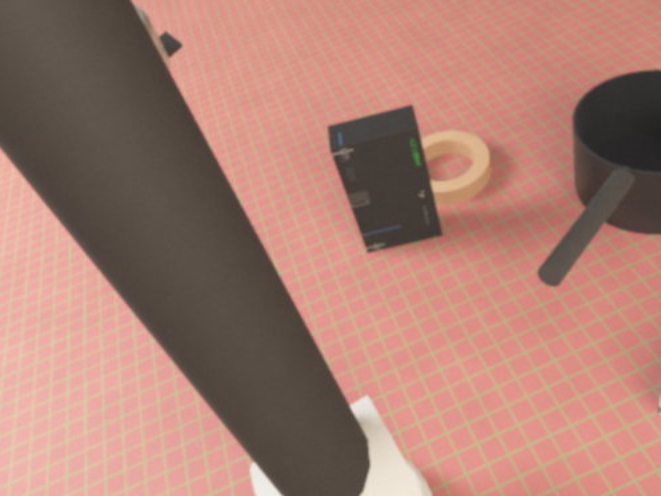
<question>how far away is the surface at (347, 183) from the camera in this shot
Measure in inches. Digits only.</question>
<answer>26.7</answer>
<question>The pot at (651, 140) or the surface at (211, 111): which one is nearer the camera?</question>
<answer>pot at (651, 140)</answer>
<question>The box at (385, 178) — depth? Measure in inches. Digits only.</question>
<answer>26.6</answer>
<question>Along the viewing direction, how far away is the surface at (176, 67)? Measure in inches. Digits only.</question>
<answer>46.7</answer>
<question>Could you figure out which of the surface at (313, 478) and the surface at (332, 132) is farther away?</question>
<answer>surface at (332, 132)</answer>
<question>which is nearer, the surface at (395, 184) or the surface at (277, 460)</question>
<answer>surface at (277, 460)</answer>
